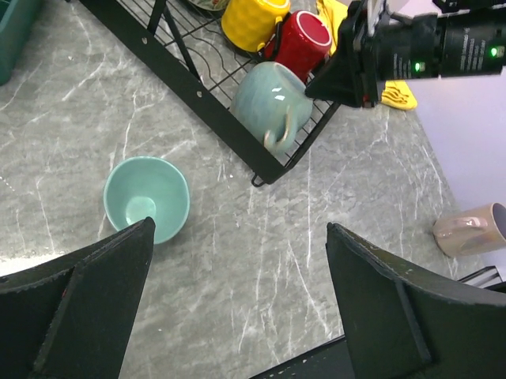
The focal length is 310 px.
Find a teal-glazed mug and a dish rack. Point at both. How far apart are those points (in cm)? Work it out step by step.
Teal-glazed mug: pixel (271, 106), depth ≈ 39.7 cm
Dish rack: pixel (175, 35), depth ≈ 37.0 cm
Difference in the image plane ≈ 14.1 cm
Depth difference = 39.7 - 37.0 = 2.7 cm
Distance = sqrt(difference in the image plane^2 + depth difference^2) = sqrt(14.1^2 + 2.7^2) = 14.4 cm
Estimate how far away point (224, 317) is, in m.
0.37
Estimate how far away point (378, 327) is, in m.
0.09
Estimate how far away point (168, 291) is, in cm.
35.0
